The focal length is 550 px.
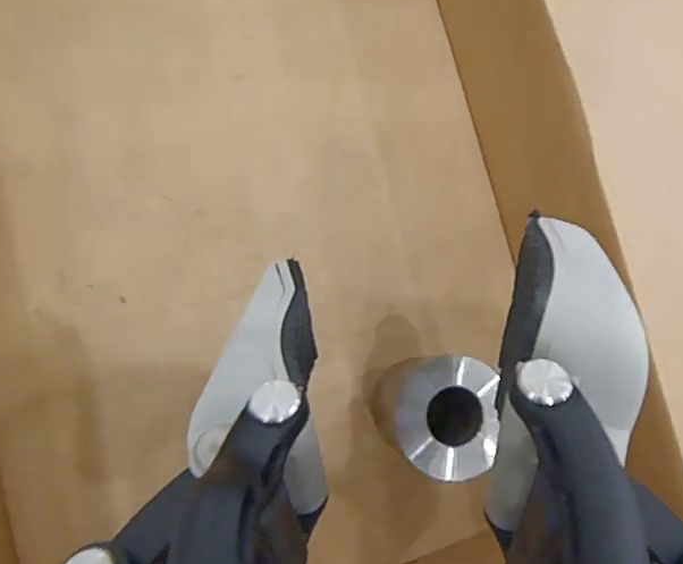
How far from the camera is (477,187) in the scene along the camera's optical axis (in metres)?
0.227

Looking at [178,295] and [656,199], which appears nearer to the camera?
[656,199]

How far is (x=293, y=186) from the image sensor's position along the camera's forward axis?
22.2cm

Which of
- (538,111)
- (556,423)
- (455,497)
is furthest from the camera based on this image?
(455,497)

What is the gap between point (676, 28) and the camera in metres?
0.222

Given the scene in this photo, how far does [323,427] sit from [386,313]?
0.160 ft

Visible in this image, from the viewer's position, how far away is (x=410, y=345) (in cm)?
21.7

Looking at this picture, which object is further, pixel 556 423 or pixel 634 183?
pixel 634 183

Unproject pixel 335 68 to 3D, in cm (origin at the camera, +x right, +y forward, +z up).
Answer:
(-0.4, 22.9, 9.0)

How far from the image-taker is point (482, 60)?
0.699 feet

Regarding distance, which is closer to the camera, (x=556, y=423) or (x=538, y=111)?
(x=556, y=423)

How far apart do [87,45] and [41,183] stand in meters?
0.056

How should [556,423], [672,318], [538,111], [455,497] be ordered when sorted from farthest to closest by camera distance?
[455,497]
[538,111]
[672,318]
[556,423]

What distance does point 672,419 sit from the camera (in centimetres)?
15.3

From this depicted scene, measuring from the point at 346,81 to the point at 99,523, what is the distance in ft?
0.618

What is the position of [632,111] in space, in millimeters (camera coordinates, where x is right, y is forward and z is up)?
(104, 180, 62)

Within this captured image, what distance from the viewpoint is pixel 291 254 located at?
21.8 centimetres

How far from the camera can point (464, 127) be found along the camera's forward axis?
0.754 ft

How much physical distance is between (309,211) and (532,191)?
0.288 feet

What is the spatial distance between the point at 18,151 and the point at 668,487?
25.4 centimetres

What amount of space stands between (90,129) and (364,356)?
13.3cm

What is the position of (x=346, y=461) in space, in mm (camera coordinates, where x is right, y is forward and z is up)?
(1, 211, -67)

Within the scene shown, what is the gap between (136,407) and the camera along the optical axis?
20.8 cm
